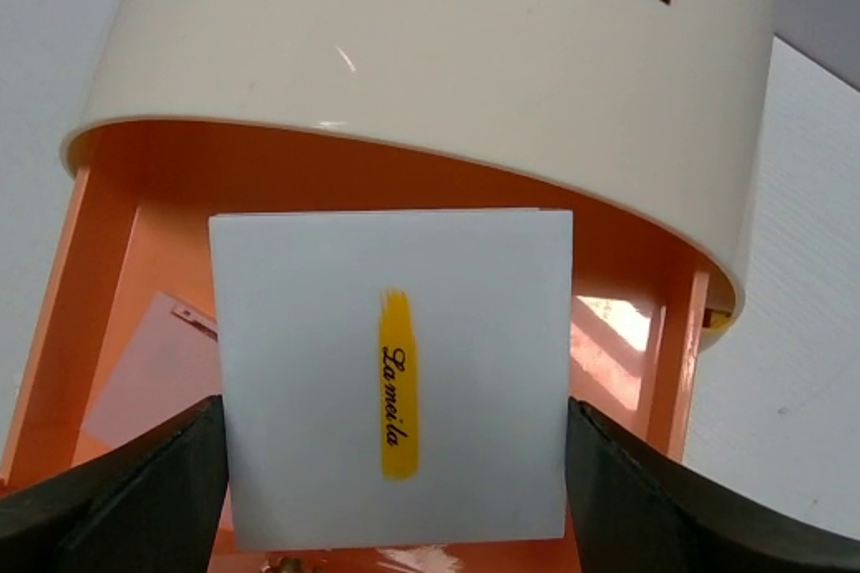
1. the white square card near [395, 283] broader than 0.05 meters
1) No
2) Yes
2
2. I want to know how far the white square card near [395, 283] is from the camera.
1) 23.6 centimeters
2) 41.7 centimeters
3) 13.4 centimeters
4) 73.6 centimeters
3
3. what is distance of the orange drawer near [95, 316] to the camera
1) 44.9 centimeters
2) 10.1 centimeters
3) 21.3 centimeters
3
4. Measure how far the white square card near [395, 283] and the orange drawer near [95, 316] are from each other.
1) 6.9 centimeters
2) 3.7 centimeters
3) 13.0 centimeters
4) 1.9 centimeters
3
